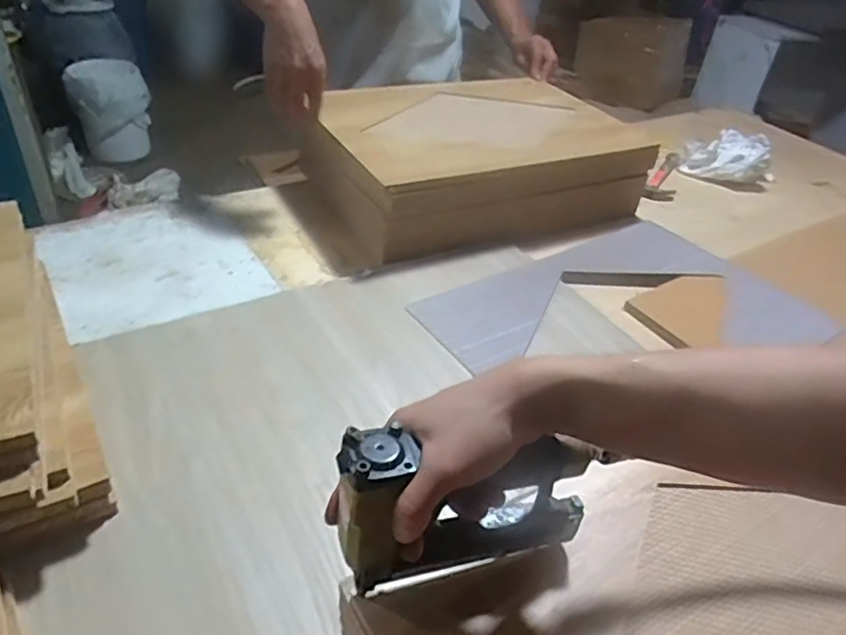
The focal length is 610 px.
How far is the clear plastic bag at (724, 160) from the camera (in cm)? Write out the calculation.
Edge pixels: (681, 155), (771, 161)
True size ≈ 22.5 cm
Size in pixels = √((771 - 681)² + (161 - 155)²) = 90 px
Distance = focal length × true size / size in pixels = 610 × 22.5 / 90 = 152.5 cm
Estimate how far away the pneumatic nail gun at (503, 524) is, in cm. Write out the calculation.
Edge pixels: (339, 512), (582, 521)
True size ≈ 16.9 cm
Size in pixels = √((582 - 339)² + (521 - 512)²) = 243 px
Distance = focal length × true size / size in pixels = 610 × 16.9 / 243 = 42.4 cm
